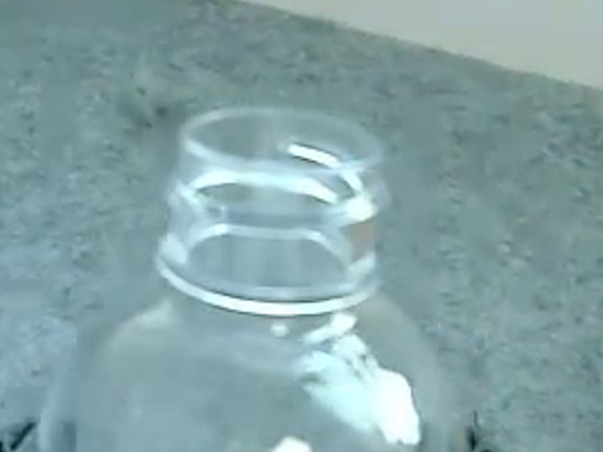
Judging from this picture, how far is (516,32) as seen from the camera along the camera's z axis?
0.451 meters

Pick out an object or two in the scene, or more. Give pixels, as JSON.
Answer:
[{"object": "clear bottle", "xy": [258, 448]}]

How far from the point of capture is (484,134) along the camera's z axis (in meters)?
0.411

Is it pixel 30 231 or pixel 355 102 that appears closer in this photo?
pixel 30 231

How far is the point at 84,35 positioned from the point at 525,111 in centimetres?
19.1

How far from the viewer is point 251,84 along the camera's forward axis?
1.396 ft

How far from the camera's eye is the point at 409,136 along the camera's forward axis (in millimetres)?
404

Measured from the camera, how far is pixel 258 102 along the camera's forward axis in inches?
16.30

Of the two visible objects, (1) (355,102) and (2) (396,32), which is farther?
(2) (396,32)

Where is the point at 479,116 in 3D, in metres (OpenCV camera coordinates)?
(0.071, -0.044, 0.422)

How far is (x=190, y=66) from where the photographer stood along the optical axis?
0.433m

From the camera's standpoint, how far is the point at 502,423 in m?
0.289

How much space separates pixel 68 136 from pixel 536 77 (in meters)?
0.202

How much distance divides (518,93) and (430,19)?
0.178ft

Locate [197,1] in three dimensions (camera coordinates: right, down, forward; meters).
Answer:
(-0.049, -0.107, 0.483)

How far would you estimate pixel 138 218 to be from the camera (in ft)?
1.132

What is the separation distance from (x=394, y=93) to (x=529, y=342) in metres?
0.149
